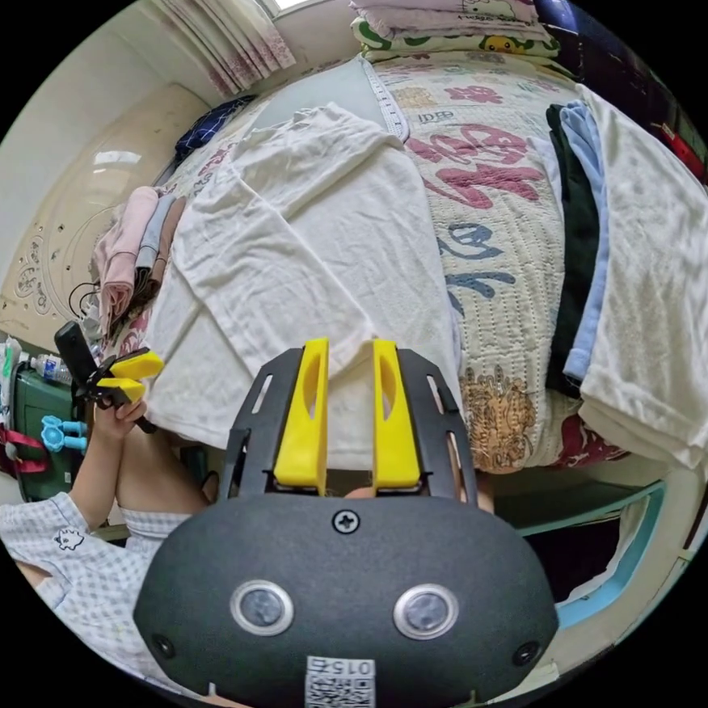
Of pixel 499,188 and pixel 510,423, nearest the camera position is pixel 510,423.
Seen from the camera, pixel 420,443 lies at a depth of 68 mm.
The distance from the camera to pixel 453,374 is 180 mm.
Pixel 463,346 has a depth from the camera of 203 mm.
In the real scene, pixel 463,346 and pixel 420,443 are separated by 162 mm, point to point.
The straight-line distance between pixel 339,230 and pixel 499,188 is 233 mm.
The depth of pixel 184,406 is 288 mm.
